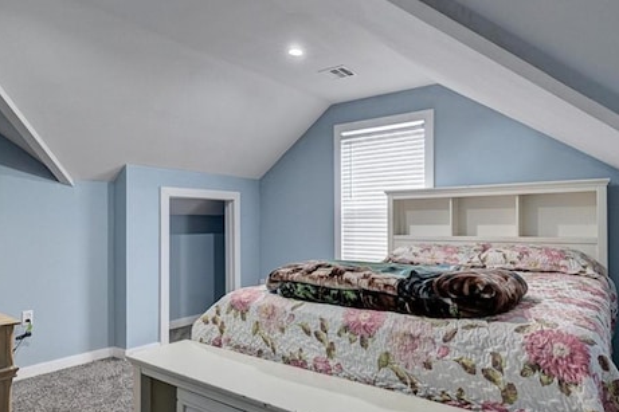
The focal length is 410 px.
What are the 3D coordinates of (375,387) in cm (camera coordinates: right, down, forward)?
(23, 64, 142)

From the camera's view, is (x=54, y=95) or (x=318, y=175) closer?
(x=54, y=95)

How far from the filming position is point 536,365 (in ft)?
3.83

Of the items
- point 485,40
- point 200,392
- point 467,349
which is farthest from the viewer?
point 200,392

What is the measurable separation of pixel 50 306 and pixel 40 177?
101 cm

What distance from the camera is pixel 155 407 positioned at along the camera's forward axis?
1841mm

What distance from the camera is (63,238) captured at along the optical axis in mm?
3429

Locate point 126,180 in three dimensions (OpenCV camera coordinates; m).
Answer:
(-1.57, -0.21, 3.66)

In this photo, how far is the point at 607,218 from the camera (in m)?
2.80

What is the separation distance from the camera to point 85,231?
3.57 metres

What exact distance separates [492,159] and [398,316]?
2.36 m

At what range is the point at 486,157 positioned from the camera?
340cm

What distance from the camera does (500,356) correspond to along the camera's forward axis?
1.23 meters

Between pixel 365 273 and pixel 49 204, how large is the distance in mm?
2863

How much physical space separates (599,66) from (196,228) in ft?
14.7

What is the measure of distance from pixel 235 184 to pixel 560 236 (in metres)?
3.18

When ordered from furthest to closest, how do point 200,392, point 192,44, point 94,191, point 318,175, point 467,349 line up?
point 318,175
point 94,191
point 192,44
point 200,392
point 467,349

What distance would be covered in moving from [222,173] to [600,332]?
3714 mm

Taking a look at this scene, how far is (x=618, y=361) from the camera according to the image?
9.32ft

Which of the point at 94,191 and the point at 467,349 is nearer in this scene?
the point at 467,349

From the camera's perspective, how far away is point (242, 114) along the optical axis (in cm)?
383

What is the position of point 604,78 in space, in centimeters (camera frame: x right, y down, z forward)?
(73, -32, 100)
